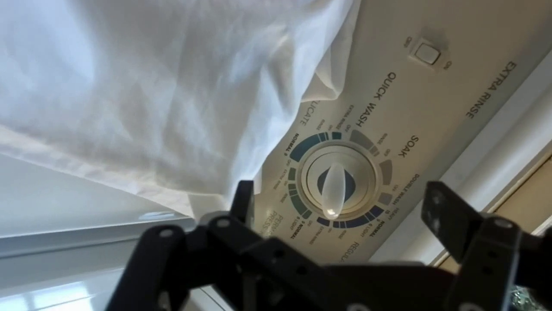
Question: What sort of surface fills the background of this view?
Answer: It is the light-coloured control panel of a washing machine.

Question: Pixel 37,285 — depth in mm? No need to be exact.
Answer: 283 mm

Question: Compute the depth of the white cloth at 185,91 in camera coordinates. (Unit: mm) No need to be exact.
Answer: 156 mm

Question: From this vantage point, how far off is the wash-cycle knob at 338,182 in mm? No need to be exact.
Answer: 249 mm

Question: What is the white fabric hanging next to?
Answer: The white fabric is next to the round dial on the panel.

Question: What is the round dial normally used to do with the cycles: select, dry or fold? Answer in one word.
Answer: Select

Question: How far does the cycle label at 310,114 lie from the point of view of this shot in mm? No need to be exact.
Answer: 262 mm

